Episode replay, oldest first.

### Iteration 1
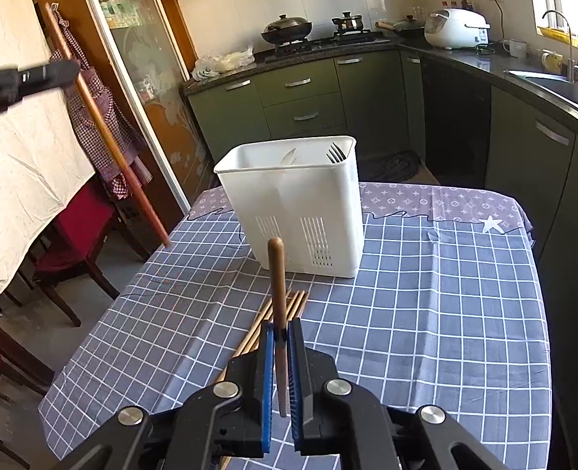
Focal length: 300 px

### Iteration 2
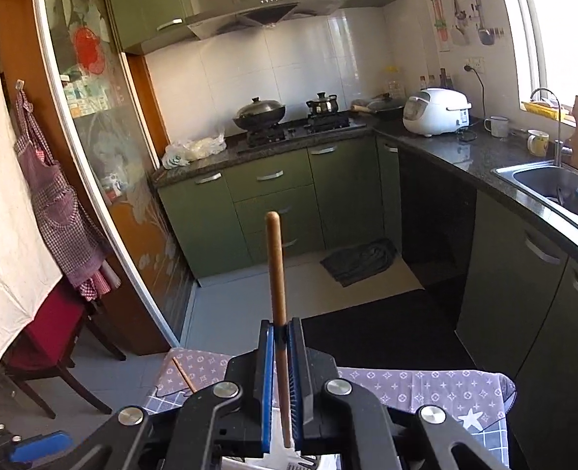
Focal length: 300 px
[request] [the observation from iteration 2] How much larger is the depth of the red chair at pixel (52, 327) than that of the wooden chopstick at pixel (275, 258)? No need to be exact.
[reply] Approximately 886 millimetres.
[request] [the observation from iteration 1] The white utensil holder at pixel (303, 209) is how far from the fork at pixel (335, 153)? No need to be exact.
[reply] It comes to 67 millimetres.

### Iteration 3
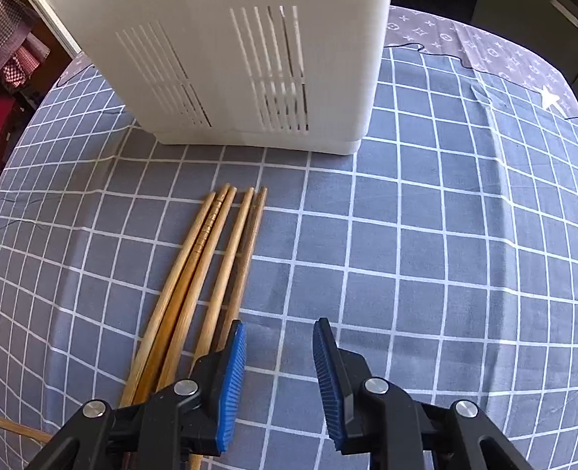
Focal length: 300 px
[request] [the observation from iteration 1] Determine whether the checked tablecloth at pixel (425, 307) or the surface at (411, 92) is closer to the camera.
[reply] Pretty sure it's the checked tablecloth at pixel (425, 307).
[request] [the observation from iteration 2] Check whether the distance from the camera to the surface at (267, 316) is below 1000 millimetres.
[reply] no

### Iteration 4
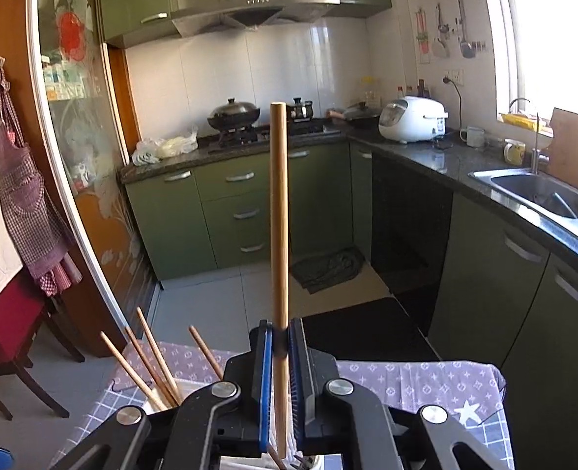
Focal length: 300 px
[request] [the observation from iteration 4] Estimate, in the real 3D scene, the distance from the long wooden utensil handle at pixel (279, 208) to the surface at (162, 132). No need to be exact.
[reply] Close to 2094 millimetres.

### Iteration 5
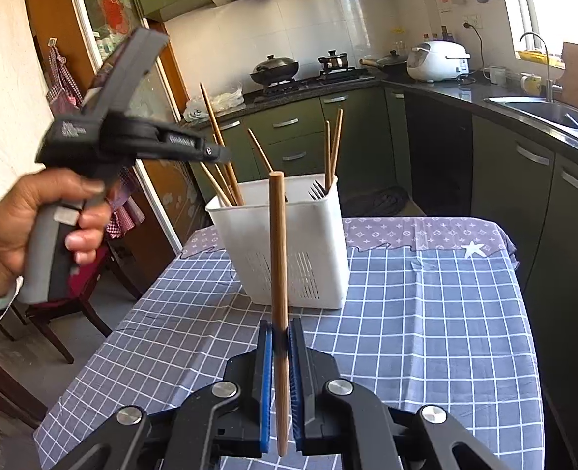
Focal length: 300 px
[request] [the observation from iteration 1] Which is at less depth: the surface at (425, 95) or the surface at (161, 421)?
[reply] The surface at (161, 421) is the nearer one.
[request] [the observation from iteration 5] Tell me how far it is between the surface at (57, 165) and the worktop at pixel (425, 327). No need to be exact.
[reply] Close to 381 millimetres.
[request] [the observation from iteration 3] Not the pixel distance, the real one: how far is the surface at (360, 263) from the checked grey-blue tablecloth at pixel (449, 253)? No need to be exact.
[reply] Somewhere around 49 millimetres.
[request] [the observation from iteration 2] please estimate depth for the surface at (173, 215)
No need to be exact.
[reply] 1691 millimetres or so.
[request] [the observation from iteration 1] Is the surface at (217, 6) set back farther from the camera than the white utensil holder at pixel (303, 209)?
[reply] yes
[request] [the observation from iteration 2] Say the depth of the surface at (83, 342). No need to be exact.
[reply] I'd estimate 1670 millimetres.
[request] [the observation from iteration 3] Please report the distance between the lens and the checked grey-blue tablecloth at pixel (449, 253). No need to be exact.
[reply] 142 millimetres or so.
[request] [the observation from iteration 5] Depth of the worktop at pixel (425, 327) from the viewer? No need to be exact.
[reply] Around 310 millimetres.
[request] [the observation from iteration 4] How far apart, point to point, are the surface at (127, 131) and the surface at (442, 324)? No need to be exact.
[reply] Approximately 1998 millimetres.
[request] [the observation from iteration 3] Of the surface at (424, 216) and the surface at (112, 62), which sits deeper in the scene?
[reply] The surface at (424, 216) is further away.
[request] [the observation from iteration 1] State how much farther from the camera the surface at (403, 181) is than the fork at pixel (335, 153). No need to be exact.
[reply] 1418 millimetres more distance.
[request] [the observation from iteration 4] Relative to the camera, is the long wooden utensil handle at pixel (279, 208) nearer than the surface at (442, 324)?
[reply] yes
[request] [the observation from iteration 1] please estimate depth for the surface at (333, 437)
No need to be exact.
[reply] Its depth is about 64 millimetres.
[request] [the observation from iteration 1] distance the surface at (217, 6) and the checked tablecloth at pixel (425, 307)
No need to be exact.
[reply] I'd say 2268 millimetres.
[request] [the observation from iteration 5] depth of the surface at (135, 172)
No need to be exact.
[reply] Roughly 1192 millimetres from the viewpoint.
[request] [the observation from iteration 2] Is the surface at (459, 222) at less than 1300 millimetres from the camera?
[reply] yes
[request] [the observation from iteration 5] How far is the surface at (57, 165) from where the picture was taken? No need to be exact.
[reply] About 157 millimetres.
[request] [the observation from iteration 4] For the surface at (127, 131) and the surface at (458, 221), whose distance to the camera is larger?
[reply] The surface at (127, 131), by depth.
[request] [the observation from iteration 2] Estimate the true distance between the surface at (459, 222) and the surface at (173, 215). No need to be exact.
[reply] ~1481 millimetres
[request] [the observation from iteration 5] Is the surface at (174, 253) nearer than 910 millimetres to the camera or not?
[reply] no
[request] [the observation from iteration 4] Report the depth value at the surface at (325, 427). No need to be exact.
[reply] About 68 millimetres.
